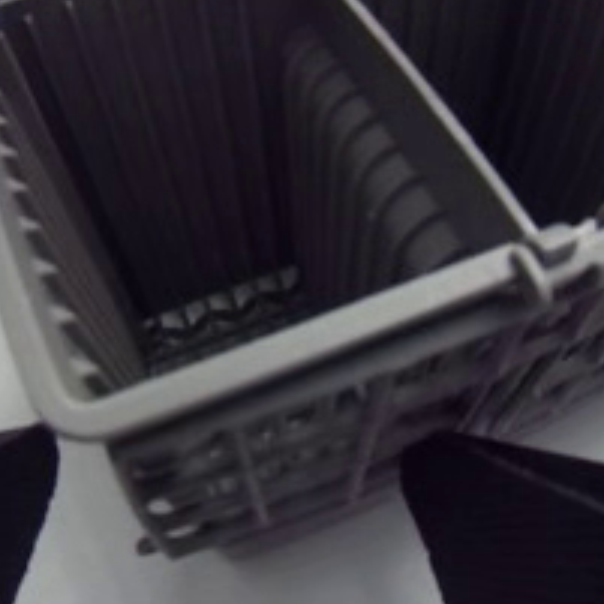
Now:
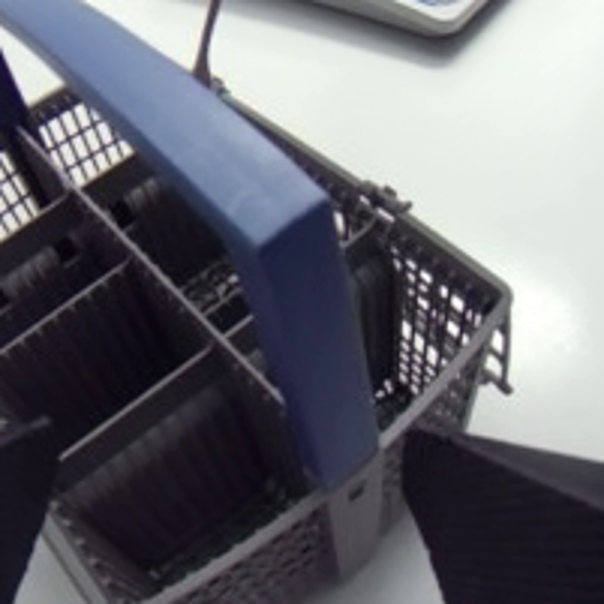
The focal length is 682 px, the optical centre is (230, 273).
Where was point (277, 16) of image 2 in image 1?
out of view
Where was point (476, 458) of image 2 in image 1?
on the gripper
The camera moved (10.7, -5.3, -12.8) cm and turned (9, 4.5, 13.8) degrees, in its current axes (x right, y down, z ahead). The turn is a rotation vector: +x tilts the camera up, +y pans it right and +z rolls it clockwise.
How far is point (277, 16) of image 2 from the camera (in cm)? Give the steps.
Match in image 1: out of view, so can't triangulate
Estimated depth ≈ 53.1 cm
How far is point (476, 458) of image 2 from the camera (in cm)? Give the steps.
Match in image 1: it moves with the camera, so can't triangulate
Estimated depth ≈ 8.6 cm
